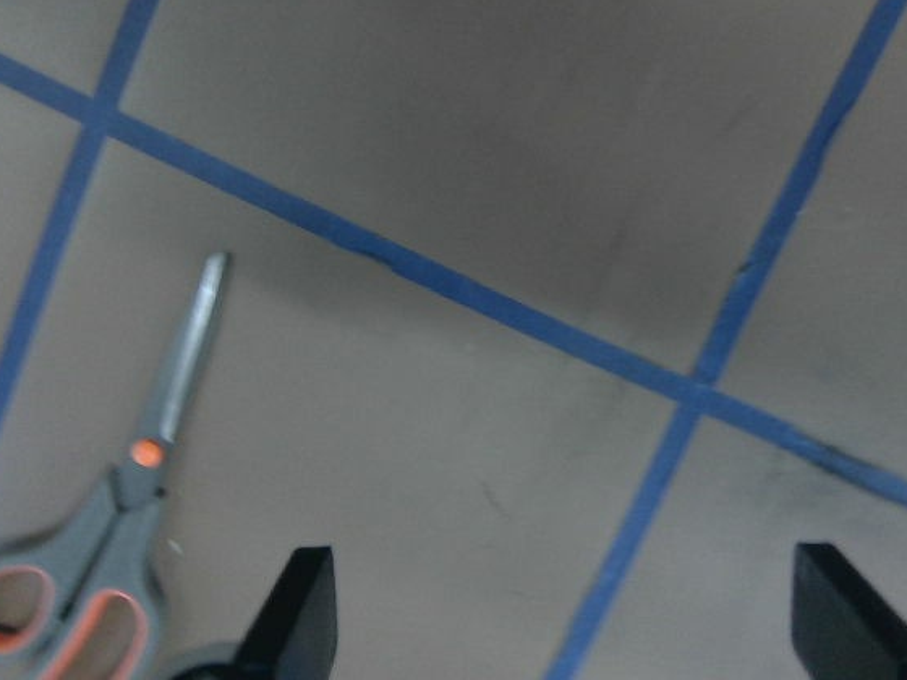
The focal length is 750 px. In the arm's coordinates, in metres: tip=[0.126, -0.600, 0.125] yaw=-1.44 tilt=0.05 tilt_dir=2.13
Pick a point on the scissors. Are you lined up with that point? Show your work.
Scissors: pixel (91, 567)
Spot straight below the gripper: (547, 405)
Gap right in the image ≈ -0.177 m
Gap up in the image ≈ -0.062 m
Image right, in the arm's axes = (cos(yaw), sin(yaw)) = (cos(-1.44), sin(-1.44)) = (0.130, -0.991)
Image up, in the arm's axes = (-sin(yaw), cos(yaw)) = (0.991, 0.130)
Move = gap right · image right + gap up · image up = -0.177 · (0.130, -0.991) + (-0.062) · (0.991, 0.130) = (-0.084, 0.167) m
New position = tip + move = (0.126, -0.600) + (-0.084, 0.167) = (0.042, -0.433) m
Length of the move = √((-0.084)² + 0.167²) = 0.187 m
Lined up (within 0.02 m)? 0.187 ≥ 0.02, so no
